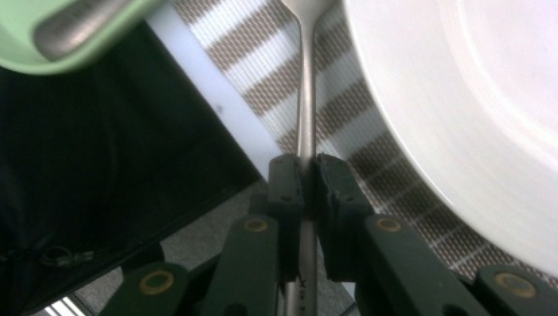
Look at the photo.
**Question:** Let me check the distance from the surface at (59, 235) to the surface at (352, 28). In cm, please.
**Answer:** 22.8

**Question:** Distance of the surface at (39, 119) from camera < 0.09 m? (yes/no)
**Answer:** No

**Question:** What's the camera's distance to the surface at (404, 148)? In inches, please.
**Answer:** 3.2

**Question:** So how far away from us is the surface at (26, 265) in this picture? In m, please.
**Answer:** 0.188

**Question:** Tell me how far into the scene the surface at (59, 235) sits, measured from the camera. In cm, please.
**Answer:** 20.0

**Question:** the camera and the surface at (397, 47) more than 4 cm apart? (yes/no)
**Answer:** Yes

